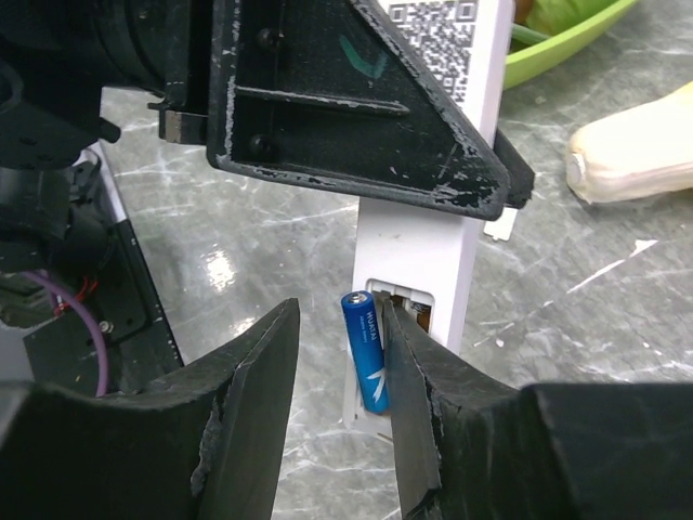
* **depth at the battery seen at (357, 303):** 5 inches.
